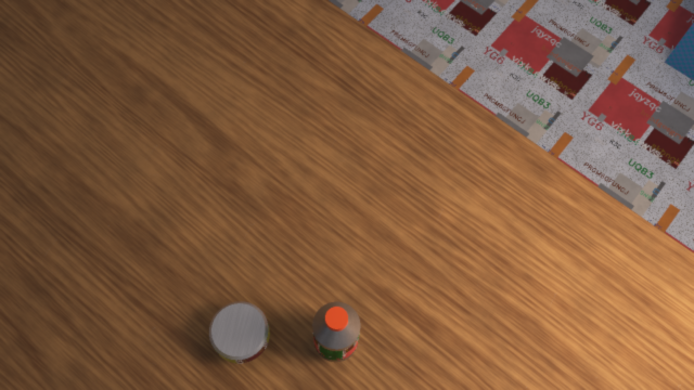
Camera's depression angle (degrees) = 67
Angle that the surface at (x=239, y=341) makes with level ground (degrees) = 0
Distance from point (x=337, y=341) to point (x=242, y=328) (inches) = 6
